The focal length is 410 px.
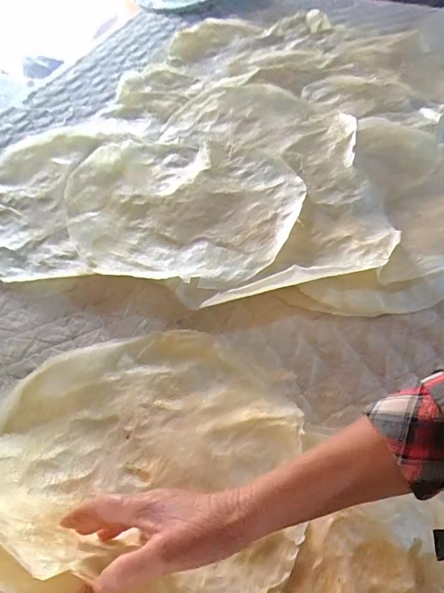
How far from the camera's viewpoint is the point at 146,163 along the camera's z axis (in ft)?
2.49

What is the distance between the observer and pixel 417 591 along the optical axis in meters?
0.32

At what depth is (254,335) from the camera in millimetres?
556

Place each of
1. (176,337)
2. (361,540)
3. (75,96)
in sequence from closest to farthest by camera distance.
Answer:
(361,540)
(176,337)
(75,96)

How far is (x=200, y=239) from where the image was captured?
2.110ft

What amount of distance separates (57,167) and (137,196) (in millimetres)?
172

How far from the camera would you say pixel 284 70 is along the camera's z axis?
94.4 centimetres

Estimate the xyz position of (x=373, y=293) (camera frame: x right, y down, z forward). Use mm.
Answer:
(219, -1, 574)

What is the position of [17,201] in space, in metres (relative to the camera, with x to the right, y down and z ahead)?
(-0.326, -0.142, 0.746)

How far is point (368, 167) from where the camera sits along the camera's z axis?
2.337 feet

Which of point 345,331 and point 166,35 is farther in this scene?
point 166,35

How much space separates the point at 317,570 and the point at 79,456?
28.2cm

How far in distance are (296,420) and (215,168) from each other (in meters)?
0.47

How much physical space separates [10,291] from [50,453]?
10.95 inches

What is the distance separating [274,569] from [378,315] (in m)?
0.35

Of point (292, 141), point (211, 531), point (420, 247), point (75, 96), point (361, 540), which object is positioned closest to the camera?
point (211, 531)

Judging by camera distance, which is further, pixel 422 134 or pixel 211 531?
pixel 422 134

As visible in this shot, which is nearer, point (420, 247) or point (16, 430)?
point (16, 430)

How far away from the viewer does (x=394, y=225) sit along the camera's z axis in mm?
650

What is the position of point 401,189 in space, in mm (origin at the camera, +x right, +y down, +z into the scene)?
(305, -174, 704)

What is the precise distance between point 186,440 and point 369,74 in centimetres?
88.6

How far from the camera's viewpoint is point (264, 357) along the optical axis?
53.2 centimetres

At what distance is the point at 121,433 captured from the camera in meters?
0.47
